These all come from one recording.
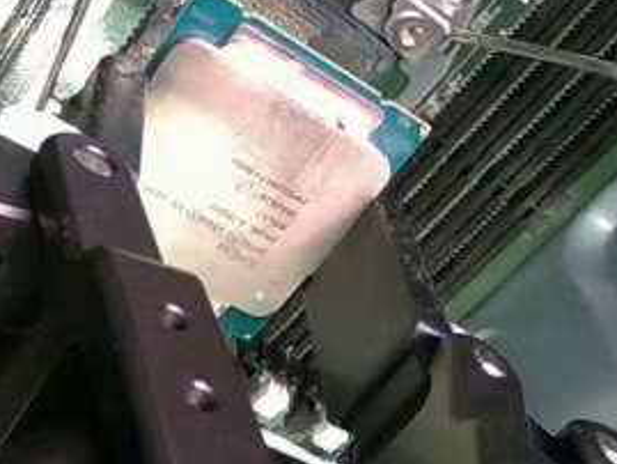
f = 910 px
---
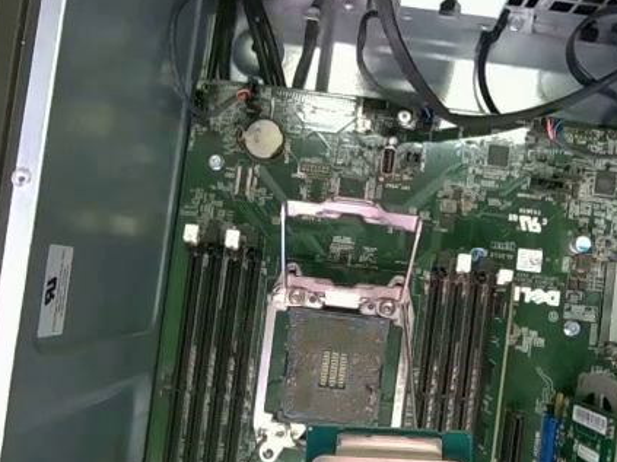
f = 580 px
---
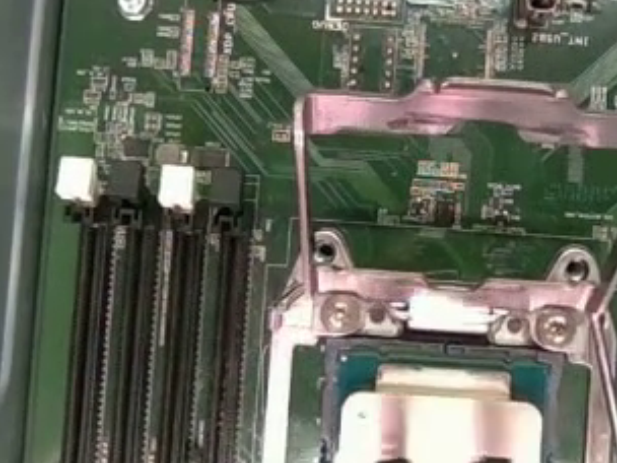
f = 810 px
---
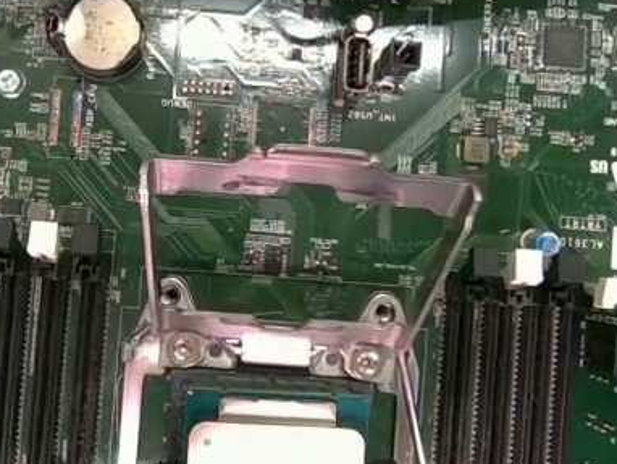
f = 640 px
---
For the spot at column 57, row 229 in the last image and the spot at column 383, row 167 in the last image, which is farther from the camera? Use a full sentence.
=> Of the spot at column 57, row 229 in the last image and the spot at column 383, row 167 in the last image, the one with the larger depth is the spot at column 383, row 167 in the last image.
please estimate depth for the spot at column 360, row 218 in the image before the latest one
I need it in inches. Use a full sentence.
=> Seen from the camera, the spot at column 360, row 218 in the image before the latest one lies at a depth of 7.1 inches.
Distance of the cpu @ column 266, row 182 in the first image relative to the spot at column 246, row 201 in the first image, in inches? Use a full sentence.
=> Taking depth into account, the spot at column 246, row 201 in the first image and the cpu @ column 266, row 182 in the first image are 0.2 inches apart.
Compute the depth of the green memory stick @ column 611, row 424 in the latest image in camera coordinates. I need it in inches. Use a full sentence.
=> In camera coordinates, the green memory stick @ column 611, row 424 in the latest image has a depth of 6.1 inches.
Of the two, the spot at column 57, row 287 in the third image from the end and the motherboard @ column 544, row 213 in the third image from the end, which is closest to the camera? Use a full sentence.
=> Comparing the spot at column 57, row 287 in the third image from the end with the motherboard @ column 544, row 213 in the third image from the end, the nearer to the camera is the spot at column 57, row 287 in the third image from the end.
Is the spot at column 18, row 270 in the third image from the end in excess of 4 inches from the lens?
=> Yes.
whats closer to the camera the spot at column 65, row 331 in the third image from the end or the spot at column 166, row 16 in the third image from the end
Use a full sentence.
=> Of the two, the spot at column 65, row 331 in the third image from the end and the spot at column 166, row 16 in the third image from the end, the one nearest the camera is the spot at column 65, row 331 in the third image from the end.
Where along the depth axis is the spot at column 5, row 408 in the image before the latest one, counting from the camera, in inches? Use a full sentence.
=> The spot at column 5, row 408 in the image before the latest one lies at roughly 7.2 inches from the camera.
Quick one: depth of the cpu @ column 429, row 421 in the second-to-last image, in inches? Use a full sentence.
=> The camera is separated from the cpu @ column 429, row 421 in the second-to-last image by 6.7 inches.
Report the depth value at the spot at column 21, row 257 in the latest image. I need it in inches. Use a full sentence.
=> The range from the camera to the spot at column 21, row 257 in the latest image is 6.0 inches.
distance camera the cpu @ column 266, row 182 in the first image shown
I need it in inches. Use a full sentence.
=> The cpu @ column 266, row 182 in the first image shown has a depth from the camera of 6.1 inches.
